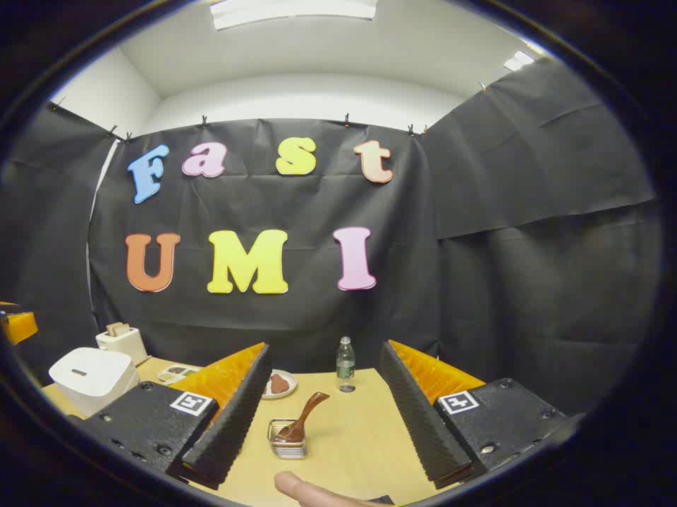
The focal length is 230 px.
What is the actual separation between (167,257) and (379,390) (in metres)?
1.052

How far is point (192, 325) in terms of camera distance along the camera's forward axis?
0.803 meters

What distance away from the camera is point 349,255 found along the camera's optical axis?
0.997 metres

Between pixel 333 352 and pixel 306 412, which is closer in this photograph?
pixel 306 412

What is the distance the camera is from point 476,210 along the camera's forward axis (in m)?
0.842

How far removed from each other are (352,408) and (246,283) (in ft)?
2.297

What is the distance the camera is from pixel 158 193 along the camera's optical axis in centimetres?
77.1

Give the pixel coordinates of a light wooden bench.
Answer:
(357, 436)

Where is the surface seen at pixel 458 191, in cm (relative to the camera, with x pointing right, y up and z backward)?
(58.2, 33.7, -94.3)

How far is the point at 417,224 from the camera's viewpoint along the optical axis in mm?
1077

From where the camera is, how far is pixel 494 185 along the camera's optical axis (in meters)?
0.740

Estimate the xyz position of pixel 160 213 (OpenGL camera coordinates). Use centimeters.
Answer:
(-80.6, 21.7, -77.9)

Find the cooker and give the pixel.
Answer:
[91,377]

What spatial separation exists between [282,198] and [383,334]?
85.6 cm

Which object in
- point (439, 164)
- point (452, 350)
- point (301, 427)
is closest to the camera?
point (301, 427)

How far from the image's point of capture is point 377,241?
3.347ft

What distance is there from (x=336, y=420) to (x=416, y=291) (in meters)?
0.737

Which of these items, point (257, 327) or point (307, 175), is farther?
point (307, 175)

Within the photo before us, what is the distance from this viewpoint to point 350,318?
37.76 inches
